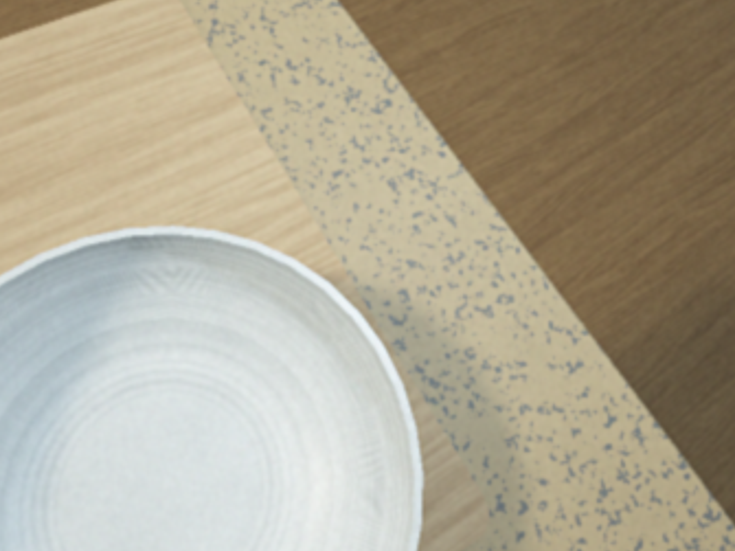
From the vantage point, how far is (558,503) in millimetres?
377

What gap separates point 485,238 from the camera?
0.411m

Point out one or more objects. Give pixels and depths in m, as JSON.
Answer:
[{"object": "bowl", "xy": [141, 479], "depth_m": 0.341}]

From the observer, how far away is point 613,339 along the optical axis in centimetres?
133.4

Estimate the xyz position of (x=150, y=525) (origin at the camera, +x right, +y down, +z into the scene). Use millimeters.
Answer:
(-88, 100, 337)

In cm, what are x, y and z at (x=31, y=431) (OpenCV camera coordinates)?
(-13.7, 6.2, 33.6)

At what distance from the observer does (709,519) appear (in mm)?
388

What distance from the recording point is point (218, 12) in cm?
42.2

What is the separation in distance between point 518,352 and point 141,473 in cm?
18.3

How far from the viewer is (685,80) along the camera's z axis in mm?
1541

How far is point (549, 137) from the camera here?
143.5cm

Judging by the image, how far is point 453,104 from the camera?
1.417m
